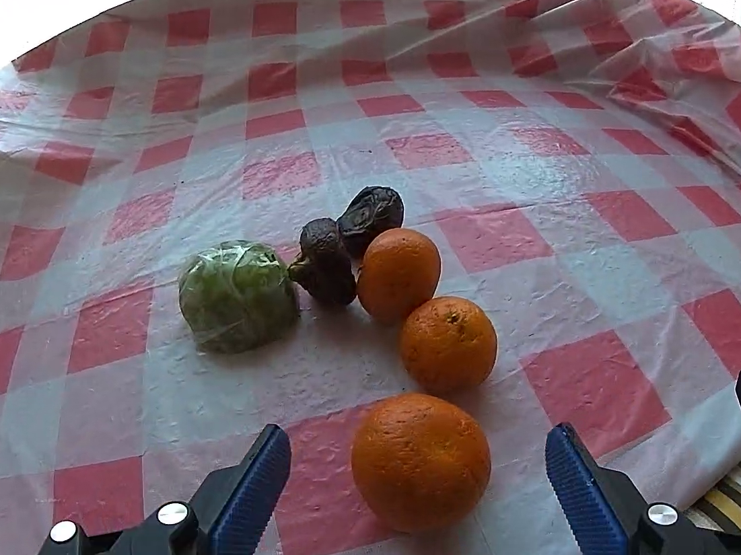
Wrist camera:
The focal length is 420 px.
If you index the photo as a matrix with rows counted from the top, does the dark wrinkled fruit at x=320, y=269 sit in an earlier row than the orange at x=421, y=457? Yes
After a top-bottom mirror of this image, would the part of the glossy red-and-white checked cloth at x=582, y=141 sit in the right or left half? Right
